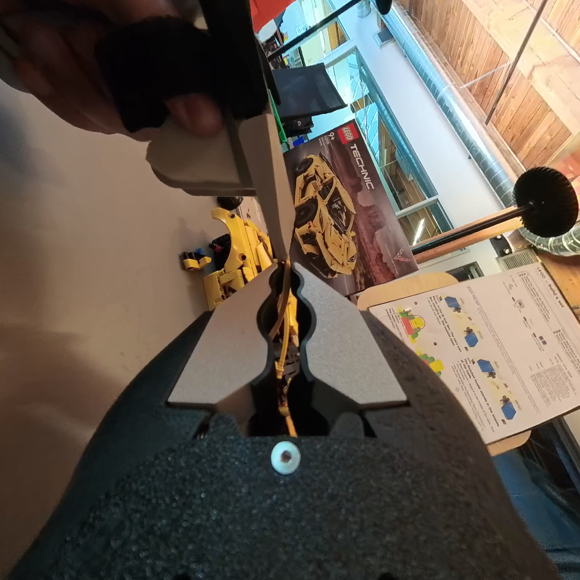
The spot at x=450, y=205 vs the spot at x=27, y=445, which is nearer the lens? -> The spot at x=27, y=445.
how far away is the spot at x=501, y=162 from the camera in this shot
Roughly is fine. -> Around 2.74 m.
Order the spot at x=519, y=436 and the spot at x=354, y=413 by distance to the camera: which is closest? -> The spot at x=354, y=413.
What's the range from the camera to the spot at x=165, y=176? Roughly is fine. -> Around 0.11 m.
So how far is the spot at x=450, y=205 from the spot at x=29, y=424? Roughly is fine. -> Around 4.55 m.
